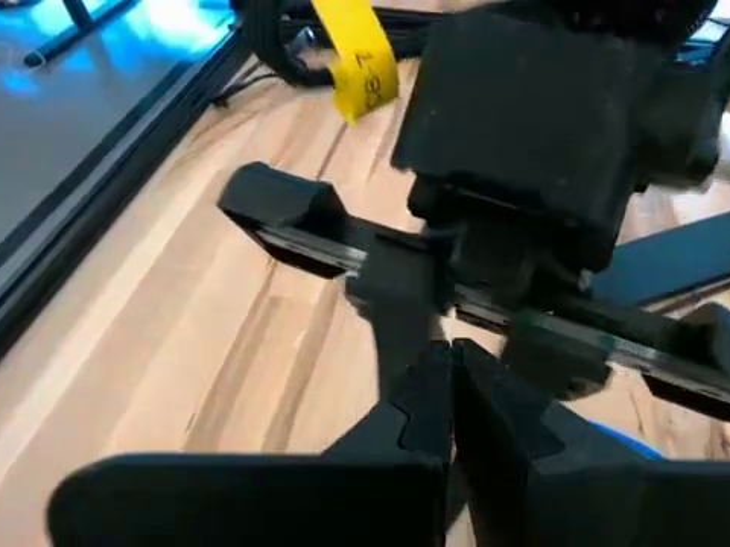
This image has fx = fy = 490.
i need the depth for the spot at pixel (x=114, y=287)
Approximately 36.5 cm
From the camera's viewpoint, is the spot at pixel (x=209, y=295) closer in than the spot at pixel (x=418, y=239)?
No
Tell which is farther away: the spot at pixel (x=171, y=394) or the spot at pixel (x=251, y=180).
The spot at pixel (x=171, y=394)
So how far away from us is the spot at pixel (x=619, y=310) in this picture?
Approximately 14.0 cm
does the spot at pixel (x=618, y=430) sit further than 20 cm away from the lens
Yes
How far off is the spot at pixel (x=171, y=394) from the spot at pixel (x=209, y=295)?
Approximately 7.7 cm
